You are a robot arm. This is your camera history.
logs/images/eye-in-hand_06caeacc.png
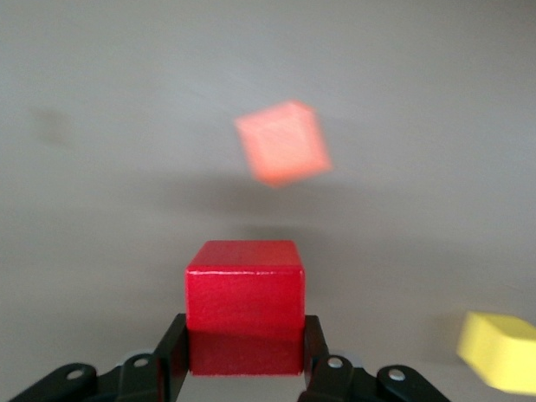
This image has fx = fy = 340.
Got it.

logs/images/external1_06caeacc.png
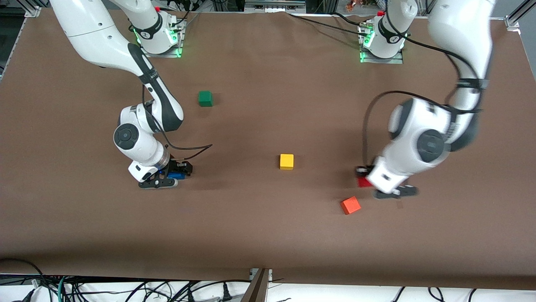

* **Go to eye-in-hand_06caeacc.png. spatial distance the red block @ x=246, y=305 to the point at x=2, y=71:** 30 cm
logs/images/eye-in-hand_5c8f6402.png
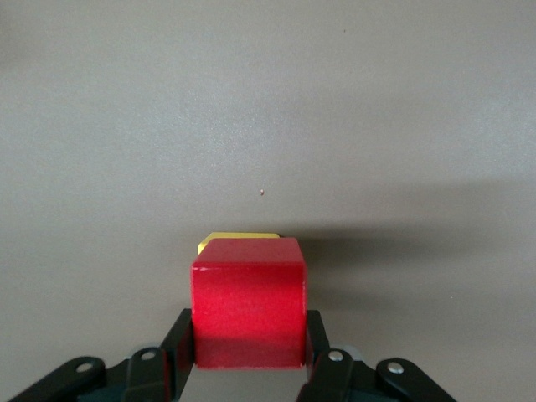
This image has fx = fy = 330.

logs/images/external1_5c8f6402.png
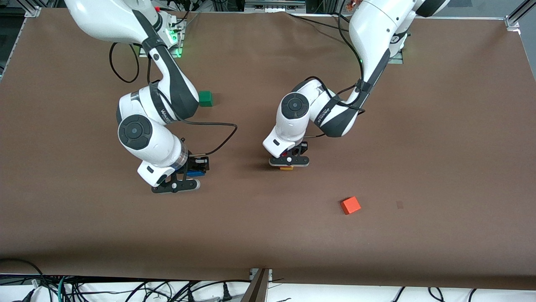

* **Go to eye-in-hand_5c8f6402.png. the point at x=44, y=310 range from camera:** 24 cm
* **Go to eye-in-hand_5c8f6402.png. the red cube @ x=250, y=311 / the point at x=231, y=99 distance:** 15 cm
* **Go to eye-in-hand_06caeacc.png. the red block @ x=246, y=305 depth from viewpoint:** 14 cm
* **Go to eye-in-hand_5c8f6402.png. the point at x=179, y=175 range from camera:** 23 cm
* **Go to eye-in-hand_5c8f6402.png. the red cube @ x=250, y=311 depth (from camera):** 14 cm
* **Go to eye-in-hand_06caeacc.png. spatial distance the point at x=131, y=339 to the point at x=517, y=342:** 36 cm
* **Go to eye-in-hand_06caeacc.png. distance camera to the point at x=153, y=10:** 28 cm
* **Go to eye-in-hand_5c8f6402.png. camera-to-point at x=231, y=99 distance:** 23 cm
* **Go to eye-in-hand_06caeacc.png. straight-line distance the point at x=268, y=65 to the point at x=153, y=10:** 10 cm
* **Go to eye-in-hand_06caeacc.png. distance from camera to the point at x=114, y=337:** 33 cm
